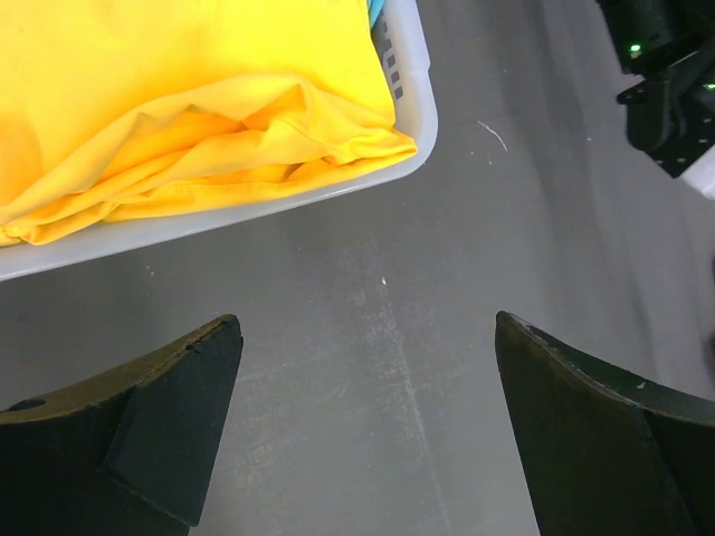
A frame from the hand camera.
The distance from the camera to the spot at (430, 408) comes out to 15.3 inches.
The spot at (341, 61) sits 9.7 inches from the camera.
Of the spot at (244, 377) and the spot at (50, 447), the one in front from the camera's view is the spot at (50, 447).
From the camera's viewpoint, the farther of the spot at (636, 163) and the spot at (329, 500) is the spot at (636, 163).
